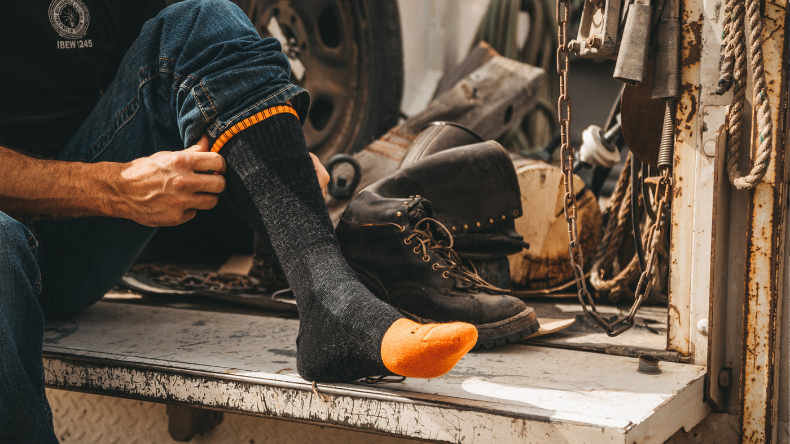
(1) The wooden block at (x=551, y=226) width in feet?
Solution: Something like 0.5 ft.
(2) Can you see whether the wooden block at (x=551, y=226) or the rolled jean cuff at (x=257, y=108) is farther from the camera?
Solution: The wooden block is deeper.
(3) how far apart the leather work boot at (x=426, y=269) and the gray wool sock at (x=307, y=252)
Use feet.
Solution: Roughly 0.9 ft.
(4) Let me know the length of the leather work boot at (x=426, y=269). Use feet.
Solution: It measures roughly 1.1 ft.
